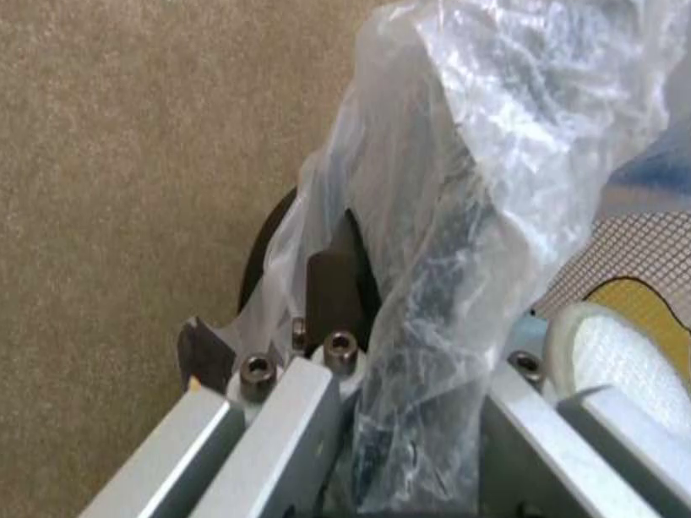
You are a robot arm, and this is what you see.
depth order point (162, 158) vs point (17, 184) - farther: Point (162, 158)
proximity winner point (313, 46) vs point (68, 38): Point (68, 38)
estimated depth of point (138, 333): 33.6 centimeters
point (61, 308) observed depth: 31.3 centimeters
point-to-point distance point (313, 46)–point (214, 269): 22.8 centimeters
